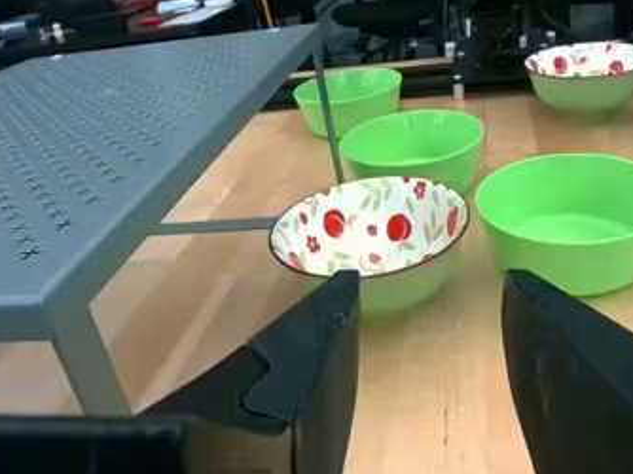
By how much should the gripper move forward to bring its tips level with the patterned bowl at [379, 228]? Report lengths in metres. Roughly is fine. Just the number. 0.30
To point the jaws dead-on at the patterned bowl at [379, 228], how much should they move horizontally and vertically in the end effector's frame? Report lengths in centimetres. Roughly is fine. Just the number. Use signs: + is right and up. (-1, -11)
